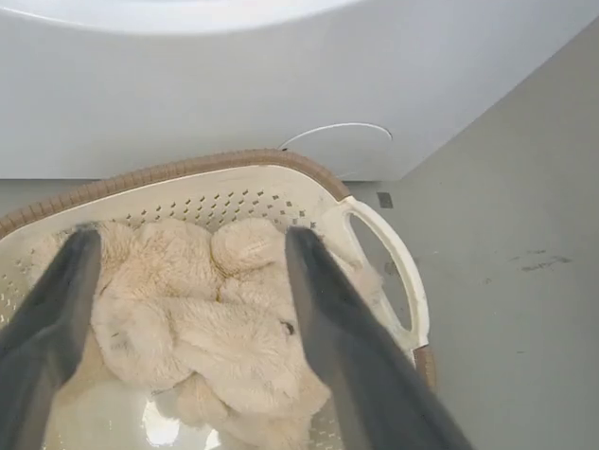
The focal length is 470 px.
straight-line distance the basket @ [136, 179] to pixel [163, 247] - 6 centimetres
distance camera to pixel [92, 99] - 31 centimetres
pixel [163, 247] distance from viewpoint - 34 centimetres
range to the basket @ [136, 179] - 31 centimetres
